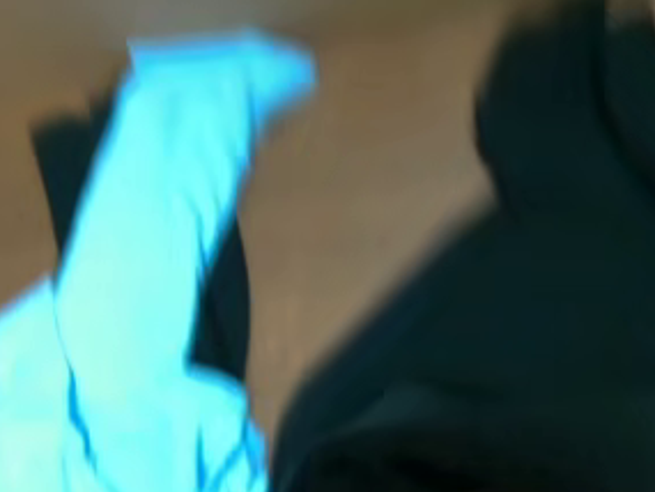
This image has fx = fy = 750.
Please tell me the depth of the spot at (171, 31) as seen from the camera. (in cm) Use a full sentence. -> From the lens, the spot at (171, 31) is about 59.2 cm away.
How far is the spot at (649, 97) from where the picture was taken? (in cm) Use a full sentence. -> The picture puts the spot at (649, 97) at a depth of 51.6 cm.
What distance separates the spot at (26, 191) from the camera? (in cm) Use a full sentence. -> From the viewpoint of this photo, the spot at (26, 191) is 64.2 cm away.
